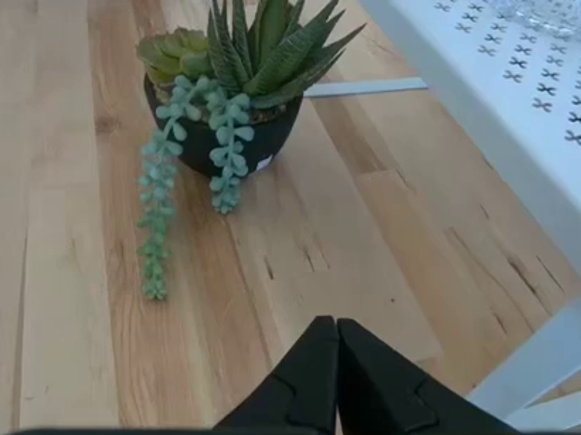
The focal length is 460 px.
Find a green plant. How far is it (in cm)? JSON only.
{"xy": [271, 57], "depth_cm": 25.0}
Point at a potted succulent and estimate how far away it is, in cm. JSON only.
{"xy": [230, 77], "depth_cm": 26.0}
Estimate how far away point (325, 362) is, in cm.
8.0
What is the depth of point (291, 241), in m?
0.298
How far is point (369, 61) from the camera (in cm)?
44.6
